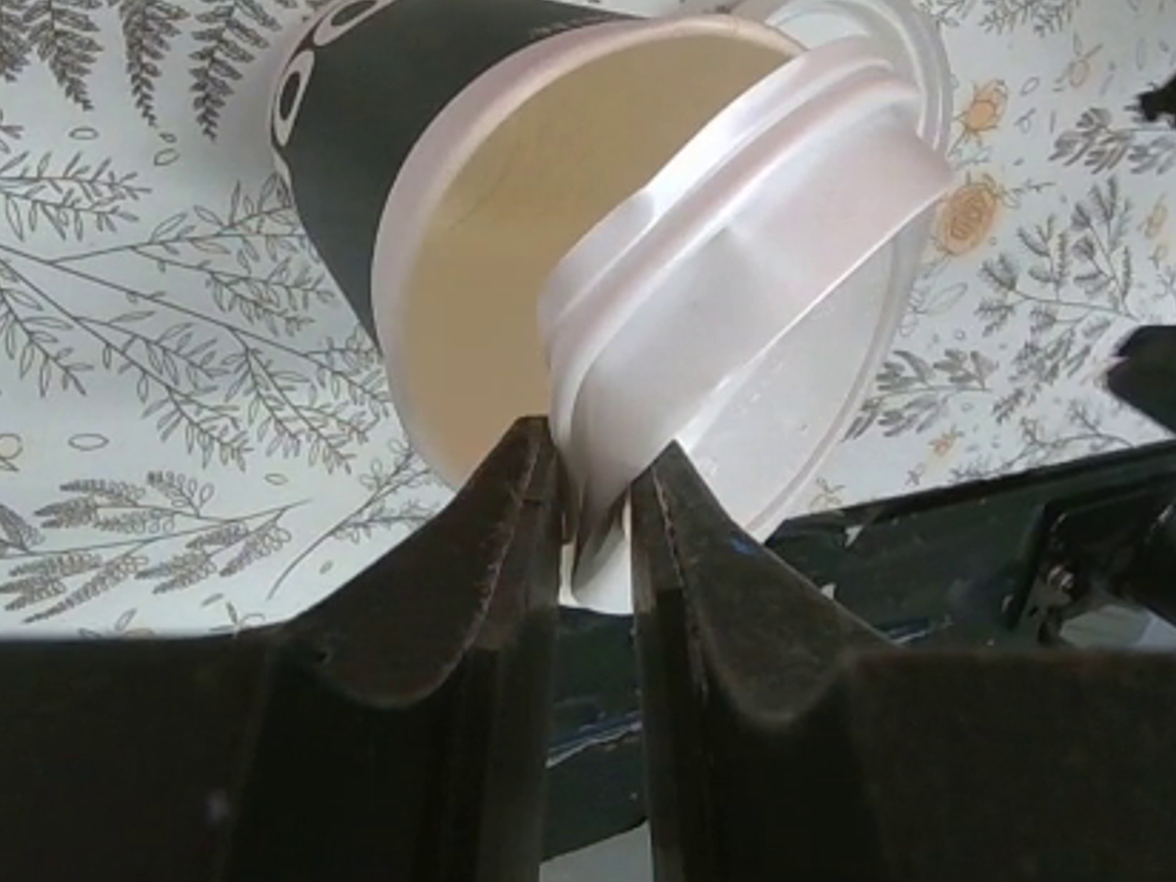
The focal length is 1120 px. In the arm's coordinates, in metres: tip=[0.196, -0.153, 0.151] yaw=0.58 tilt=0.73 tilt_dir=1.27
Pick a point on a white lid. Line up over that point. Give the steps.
White lid: at (720, 318)
Going straight down, the gripper lands at: (501, 373)
Offset right in the image: about 0.004 m
Offset up in the image: about 0.026 m
Image right, in the arm's axes = (cos(yaw), sin(yaw)) = (cos(0.58), sin(0.58)) = (0.836, 0.548)
Image up, in the arm's axes = (-sin(yaw), cos(yaw)) = (-0.548, 0.836)
Move = offset right * image right + offset up * image up = 0.004 * (0.836, 0.548) + 0.026 * (-0.548, 0.836) = (-0.011, 0.024) m
Target = tip + move = (0.196, -0.153) + (-0.011, 0.024) = (0.185, -0.129) m
Length of the move = sqrt((-0.011)^2 + 0.024^2) = 0.026 m
Lined up to begin with (within 0.02 m)? 0.026 >= 0.02, so no
